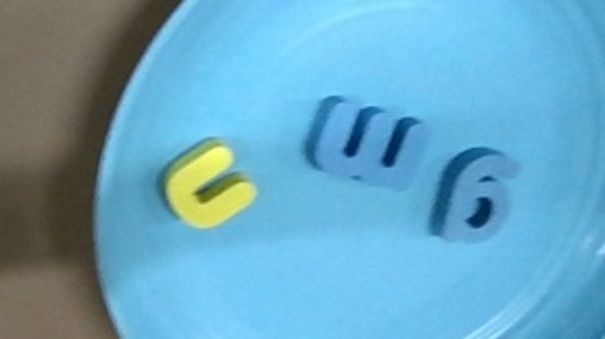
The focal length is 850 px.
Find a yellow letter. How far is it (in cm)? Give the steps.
Pixel: (205, 183)
Endpoints: (184, 152), (226, 221)
Size in pixels = sqrt((226 - 184)^2 + (221 - 152)^2) = 81 px
Actual size: about 2.6 cm
Distance = focal length * actual size / size in pixels = 850 * 2.6 / 81 = 27.3 cm
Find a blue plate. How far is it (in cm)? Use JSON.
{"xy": [577, 322], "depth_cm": 29.6}
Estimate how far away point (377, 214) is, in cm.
28.0
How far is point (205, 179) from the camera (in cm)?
25.6
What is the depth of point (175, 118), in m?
0.251
